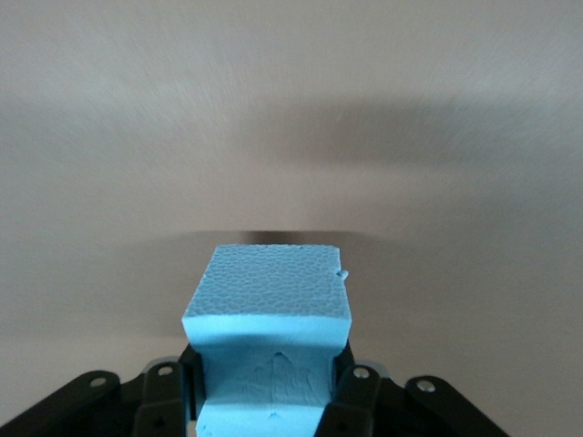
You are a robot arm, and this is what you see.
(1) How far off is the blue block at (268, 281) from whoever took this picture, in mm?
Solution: 153 mm.
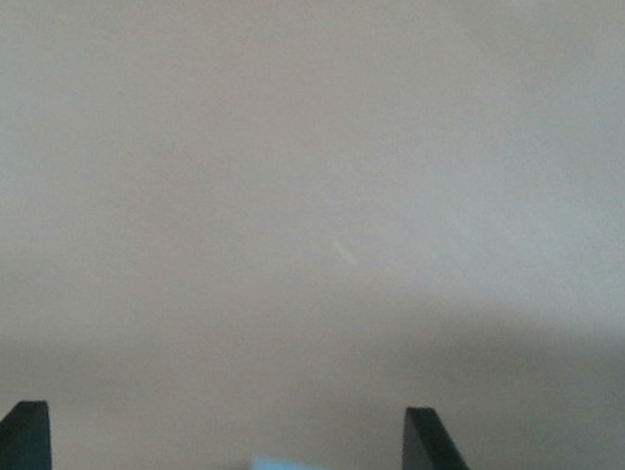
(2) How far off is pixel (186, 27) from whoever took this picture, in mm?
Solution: 407 mm.
